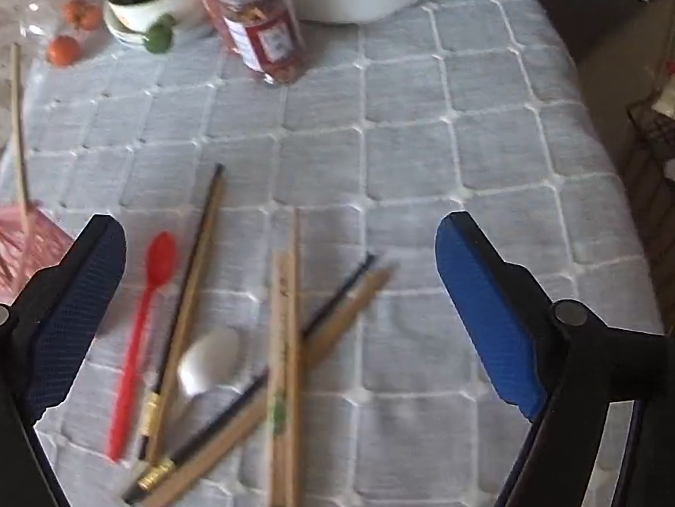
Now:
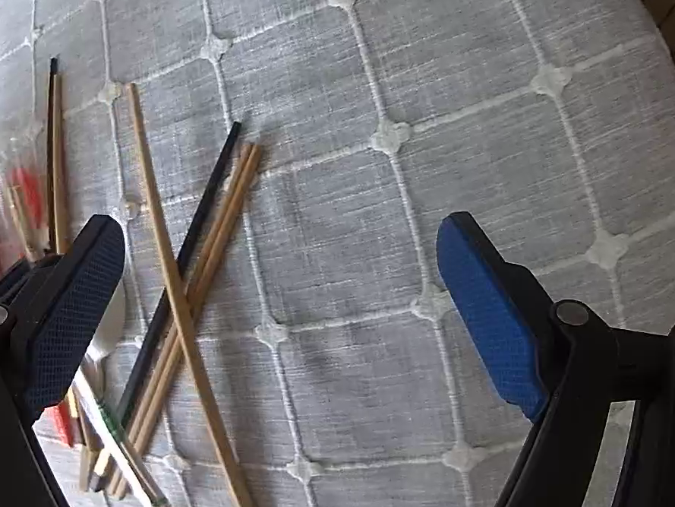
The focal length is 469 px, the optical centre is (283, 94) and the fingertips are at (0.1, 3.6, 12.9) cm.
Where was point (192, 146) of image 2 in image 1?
[332, 261]
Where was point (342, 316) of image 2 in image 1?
[413, 391]
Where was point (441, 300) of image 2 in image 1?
[481, 387]
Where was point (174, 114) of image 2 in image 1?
[321, 237]
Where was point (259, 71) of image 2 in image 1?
[393, 227]
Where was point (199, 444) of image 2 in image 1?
[259, 473]
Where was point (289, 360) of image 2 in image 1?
[367, 416]
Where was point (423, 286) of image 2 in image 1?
[472, 378]
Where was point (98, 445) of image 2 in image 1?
[155, 463]
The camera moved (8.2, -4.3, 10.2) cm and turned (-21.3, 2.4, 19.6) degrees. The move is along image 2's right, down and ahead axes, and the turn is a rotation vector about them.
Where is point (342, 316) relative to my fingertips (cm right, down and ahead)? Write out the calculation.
In image 1: (413, 391)
Lens distortion: too large to triangulate
Depth ~ 17.6 cm
Right of the camera ~ 2.4 cm
Down from the camera ~ 9.1 cm
From the fingertips = (right, down, depth) - fingertips = (2.4, 9.1, 17.6) - (0.1, 3.6, 12.9) = (2.3, 5.5, 4.7) cm
Between the fingers? no
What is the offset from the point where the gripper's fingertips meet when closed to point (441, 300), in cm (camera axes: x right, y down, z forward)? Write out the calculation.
In image 1: (481, 387)
Lens distortion: too large to triangulate
Depth ~ 16.1 cm
Right of the camera ~ 6.1 cm
Down from the camera ~ 7.9 cm
From the fingertips = (right, down, depth) - fingertips = (6.1, 7.9, 16.1) - (0.1, 3.6, 12.9) = (6.0, 4.3, 3.2) cm
Between the fingers? no
